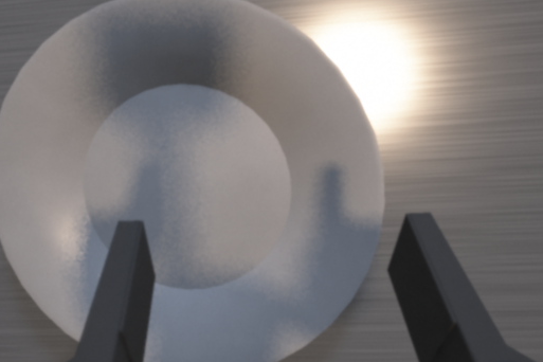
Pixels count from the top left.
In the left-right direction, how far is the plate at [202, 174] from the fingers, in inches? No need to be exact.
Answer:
1 in left
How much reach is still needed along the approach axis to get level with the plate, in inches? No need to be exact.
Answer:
About 3 in
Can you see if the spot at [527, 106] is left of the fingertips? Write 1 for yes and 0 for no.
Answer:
0
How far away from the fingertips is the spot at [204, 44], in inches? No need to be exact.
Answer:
About 4 in
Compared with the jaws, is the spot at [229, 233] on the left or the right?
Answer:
Left
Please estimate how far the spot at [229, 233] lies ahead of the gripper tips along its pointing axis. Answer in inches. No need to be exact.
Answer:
About 2 in
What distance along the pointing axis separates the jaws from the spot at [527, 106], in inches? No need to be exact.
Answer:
About 3 in
